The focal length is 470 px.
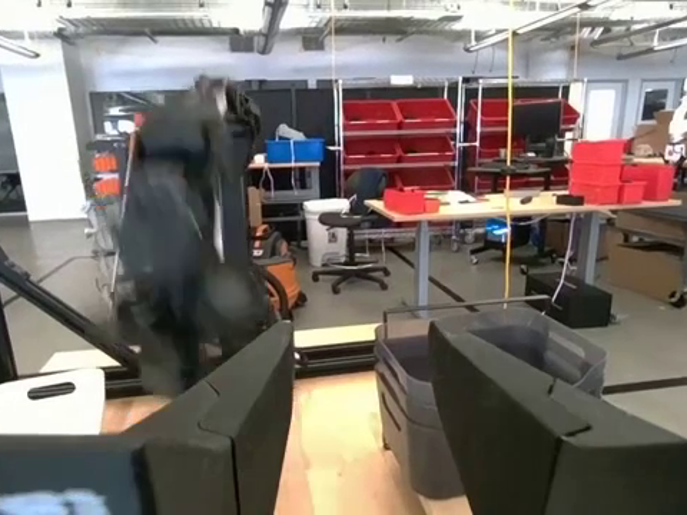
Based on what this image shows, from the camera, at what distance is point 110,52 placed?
14.641ft

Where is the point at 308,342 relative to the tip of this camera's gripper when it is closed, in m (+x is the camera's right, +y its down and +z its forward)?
(-0.064, 0.124, 0.663)

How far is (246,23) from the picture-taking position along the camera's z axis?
429.7 cm

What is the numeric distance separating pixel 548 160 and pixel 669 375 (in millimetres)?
1688

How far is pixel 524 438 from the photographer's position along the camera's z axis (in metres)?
0.067

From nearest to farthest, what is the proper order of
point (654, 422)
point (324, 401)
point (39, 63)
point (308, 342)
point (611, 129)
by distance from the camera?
point (324, 401), point (308, 342), point (654, 422), point (39, 63), point (611, 129)

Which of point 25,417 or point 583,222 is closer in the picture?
point 25,417

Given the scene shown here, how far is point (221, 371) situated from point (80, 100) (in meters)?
5.416

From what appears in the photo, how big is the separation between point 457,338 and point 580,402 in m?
0.029

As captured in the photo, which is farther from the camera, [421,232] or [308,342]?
[421,232]

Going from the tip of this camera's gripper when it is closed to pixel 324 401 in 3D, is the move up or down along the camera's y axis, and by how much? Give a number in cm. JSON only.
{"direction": "down", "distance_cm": 18.1}

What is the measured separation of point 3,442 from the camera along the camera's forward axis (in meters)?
0.033

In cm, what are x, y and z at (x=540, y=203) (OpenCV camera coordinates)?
(106.3, -29.2, 256.9)

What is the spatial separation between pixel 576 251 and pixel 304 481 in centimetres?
308.3

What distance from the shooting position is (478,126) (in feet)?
11.935

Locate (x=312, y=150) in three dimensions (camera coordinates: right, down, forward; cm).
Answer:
(-24.4, -82.2, 355.3)

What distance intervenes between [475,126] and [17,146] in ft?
14.416

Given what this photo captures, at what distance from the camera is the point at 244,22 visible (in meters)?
4.282

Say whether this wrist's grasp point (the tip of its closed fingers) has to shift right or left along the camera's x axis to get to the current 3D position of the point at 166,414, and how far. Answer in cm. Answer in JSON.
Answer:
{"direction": "left", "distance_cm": 2.8}

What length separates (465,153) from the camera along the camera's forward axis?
3702mm

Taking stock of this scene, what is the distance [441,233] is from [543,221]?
85.2 cm

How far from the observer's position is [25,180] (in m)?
4.509

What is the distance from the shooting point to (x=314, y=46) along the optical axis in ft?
15.281

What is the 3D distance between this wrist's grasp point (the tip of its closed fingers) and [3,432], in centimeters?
53.7

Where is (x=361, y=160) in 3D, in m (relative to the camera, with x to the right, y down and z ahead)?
(0.131, -0.749, 3.593)

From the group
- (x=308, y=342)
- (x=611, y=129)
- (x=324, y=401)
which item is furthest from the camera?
(x=611, y=129)
